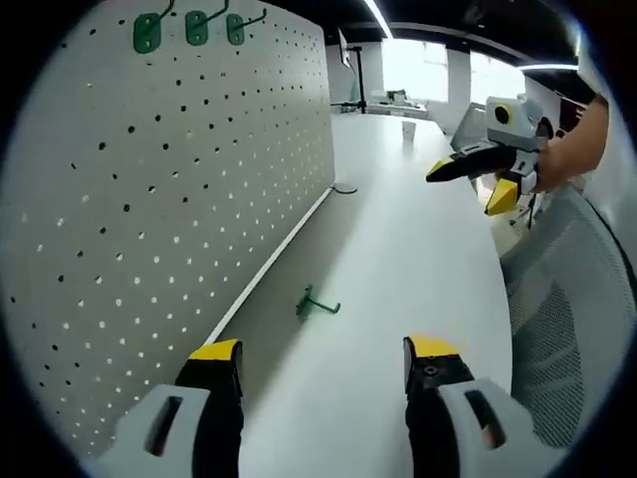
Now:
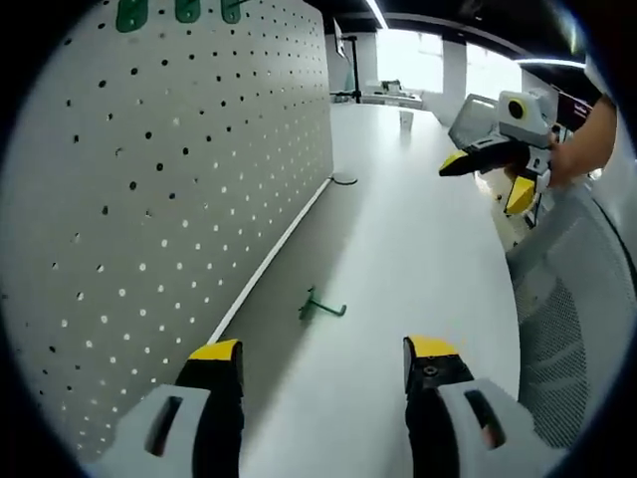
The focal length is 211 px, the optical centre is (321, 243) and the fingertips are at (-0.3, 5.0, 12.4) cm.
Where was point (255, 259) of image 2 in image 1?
[257, 260]
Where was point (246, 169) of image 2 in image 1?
[250, 178]
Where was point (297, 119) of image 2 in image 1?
[298, 132]
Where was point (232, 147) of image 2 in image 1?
[238, 157]
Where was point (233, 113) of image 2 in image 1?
[239, 127]
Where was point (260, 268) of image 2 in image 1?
[260, 271]
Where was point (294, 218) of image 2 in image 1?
[295, 224]
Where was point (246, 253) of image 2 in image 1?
[249, 254]
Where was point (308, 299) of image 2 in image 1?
[305, 297]
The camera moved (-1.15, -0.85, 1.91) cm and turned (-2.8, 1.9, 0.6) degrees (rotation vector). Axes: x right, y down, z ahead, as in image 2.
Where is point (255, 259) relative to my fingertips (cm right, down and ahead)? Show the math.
Same point in image 1: (257, 260)
Lens distortion: small
Without the rotation = (257, 260) rotated by (2.8, -1.9, -0.6) degrees = (250, 250)
Parallax in y = 250 - 259 = -9 px, too small to triangulate
Depth by eye ≈ 25.0 cm
Right of the camera ≈ -8.1 cm
Down from the camera ≈ 2.0 cm
Offset = (right, down, depth) - fingertips = (-8.1, 2.0, 25.0) - (-0.3, 5.0, 12.4) = (-7.8, -3.0, 12.6) cm
Between the fingers? no
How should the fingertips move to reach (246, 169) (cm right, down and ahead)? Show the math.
Same point in image 1: (250, 178)
Lens distortion: small
Without the rotation = (250, 178) rotated by (2.8, -1.9, -0.6) degrees = (240, 166)
Parallax in x = 240 - 246 = -6 px, too small to triangulate
Depth by eye ≈ 19.9 cm
Right of the camera ≈ -7.7 cm
Down from the camera ≈ -7.6 cm
Offset = (right, down, depth) - fingertips = (-7.7, -7.6, 19.9) - (-0.3, 5.0, 12.4) = (-7.4, -12.6, 7.5) cm
Between the fingers? no
